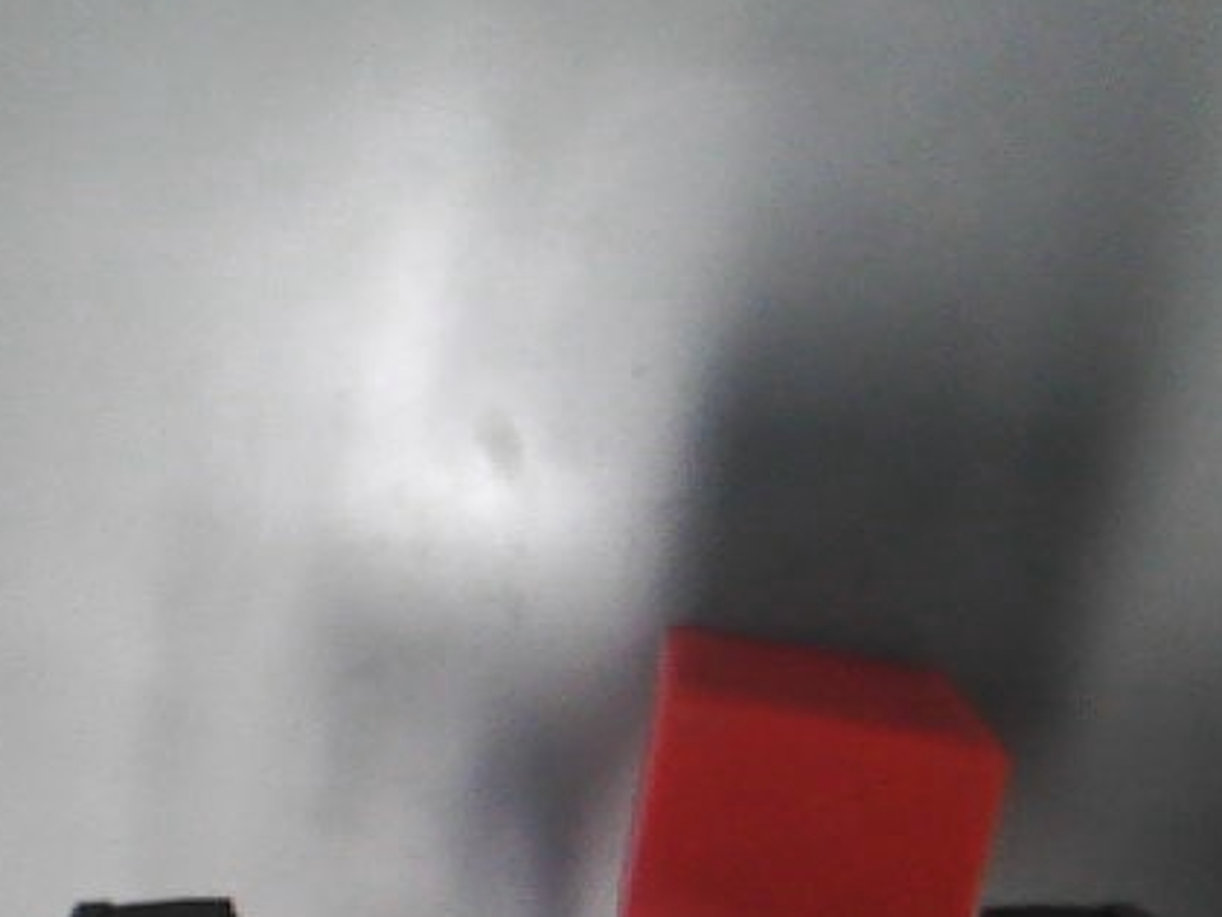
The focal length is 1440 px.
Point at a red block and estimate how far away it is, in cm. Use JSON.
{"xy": [821, 787], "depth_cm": 15.3}
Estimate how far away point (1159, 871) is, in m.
0.188
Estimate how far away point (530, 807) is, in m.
0.194
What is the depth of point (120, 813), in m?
0.199
